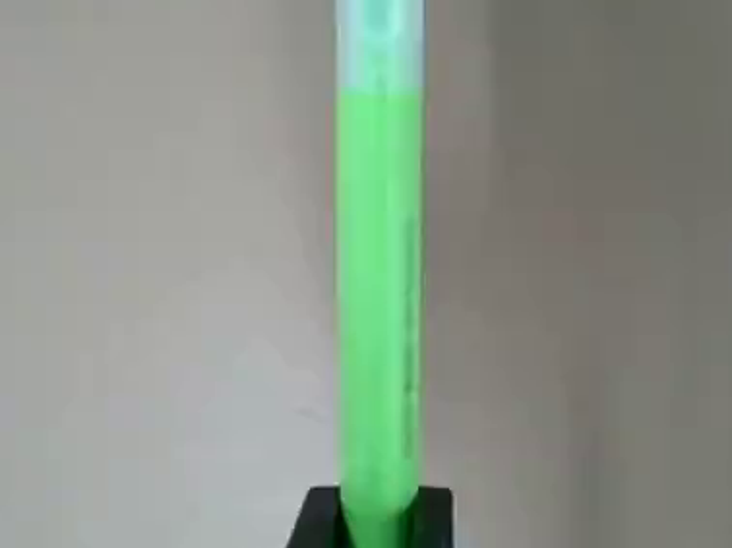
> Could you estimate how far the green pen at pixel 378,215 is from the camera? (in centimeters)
The distance between the lens and the green pen at pixel 378,215 is 13.3 cm.
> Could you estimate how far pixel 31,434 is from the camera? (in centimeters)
The distance between the lens and pixel 31,434 is 35.2 cm.
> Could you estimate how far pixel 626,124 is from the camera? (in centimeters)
The distance between the lens and pixel 626,124 is 31.5 cm.
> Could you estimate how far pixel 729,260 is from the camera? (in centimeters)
The distance between the lens and pixel 729,260 is 31.6 cm.
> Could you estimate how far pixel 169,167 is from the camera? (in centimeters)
The distance between the lens and pixel 169,167 is 33.5 cm.
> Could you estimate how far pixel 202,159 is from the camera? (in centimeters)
The distance between the lens and pixel 202,159 is 33.4 cm.
